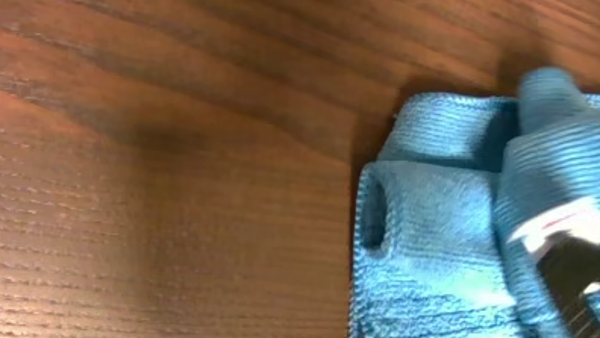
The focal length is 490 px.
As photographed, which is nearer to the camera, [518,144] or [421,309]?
[518,144]

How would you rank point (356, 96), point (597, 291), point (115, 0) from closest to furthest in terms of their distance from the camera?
point (597, 291) → point (115, 0) → point (356, 96)

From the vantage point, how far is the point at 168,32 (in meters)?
0.164

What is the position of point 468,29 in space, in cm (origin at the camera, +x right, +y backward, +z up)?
(7.0, -20.0, 5.7)

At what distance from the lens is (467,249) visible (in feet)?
0.516

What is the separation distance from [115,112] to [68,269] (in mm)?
49

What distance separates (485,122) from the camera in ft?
0.617

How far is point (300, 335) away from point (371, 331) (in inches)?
1.01

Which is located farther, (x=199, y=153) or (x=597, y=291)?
(x=199, y=153)

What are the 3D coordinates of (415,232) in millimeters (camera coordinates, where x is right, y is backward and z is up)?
(37, -152, -20)

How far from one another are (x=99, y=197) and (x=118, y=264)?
21 mm

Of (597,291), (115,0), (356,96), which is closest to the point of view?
(597,291)

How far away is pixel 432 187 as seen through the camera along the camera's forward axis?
0.160 metres

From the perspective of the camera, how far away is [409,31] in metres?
0.192

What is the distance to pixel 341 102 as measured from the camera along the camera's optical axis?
182 millimetres

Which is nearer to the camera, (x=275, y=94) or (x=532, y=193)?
(x=532, y=193)

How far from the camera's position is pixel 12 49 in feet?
0.494

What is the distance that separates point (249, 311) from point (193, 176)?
0.050 meters

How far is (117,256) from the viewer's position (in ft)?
0.515

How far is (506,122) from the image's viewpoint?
0.190 meters

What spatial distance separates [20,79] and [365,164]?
0.110m

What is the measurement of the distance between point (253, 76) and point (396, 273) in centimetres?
8.4

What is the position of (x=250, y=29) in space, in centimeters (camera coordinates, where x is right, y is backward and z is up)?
(-1.6, -17.2, 4.7)
